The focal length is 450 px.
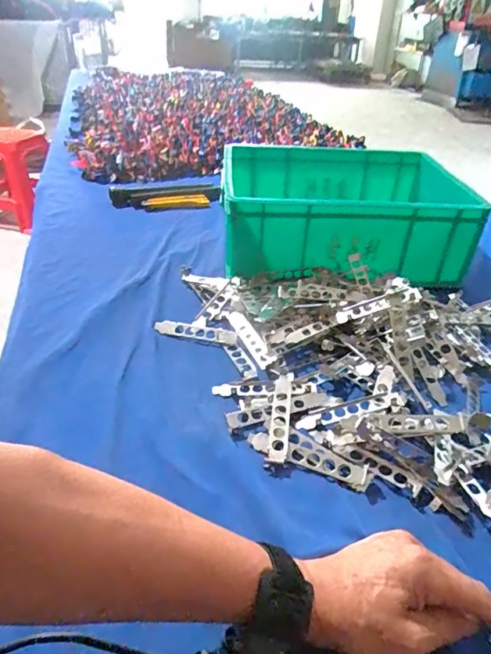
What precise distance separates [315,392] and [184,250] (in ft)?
1.408

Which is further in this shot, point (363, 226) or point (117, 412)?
point (363, 226)

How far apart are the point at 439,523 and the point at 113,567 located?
0.975ft

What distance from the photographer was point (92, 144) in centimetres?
133.3

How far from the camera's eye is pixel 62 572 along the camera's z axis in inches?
9.24

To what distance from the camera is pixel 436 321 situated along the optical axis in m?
0.611

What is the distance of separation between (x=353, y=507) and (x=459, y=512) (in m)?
0.095

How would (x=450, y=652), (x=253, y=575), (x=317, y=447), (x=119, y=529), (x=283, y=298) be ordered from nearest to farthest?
(x=119, y=529)
(x=253, y=575)
(x=450, y=652)
(x=317, y=447)
(x=283, y=298)

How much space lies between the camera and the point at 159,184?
1.126 meters

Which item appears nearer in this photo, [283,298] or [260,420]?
[260,420]

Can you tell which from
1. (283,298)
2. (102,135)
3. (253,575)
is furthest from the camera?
(102,135)

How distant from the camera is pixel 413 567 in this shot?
29.7cm

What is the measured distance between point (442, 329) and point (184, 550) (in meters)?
0.476

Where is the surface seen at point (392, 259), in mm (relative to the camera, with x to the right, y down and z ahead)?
(238, -110, 722)

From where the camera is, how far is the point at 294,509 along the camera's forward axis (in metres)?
0.416

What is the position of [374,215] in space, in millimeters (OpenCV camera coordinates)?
(197, -170, 677)

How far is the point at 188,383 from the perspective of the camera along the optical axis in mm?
545

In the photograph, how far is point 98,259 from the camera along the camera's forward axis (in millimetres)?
797

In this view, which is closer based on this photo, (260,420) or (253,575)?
(253,575)

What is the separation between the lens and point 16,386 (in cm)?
54.0

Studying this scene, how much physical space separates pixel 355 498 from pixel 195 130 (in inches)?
52.81

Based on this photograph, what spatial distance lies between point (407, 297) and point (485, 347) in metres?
0.126

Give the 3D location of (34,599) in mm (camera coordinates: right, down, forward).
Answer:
(-106, 138, 238)
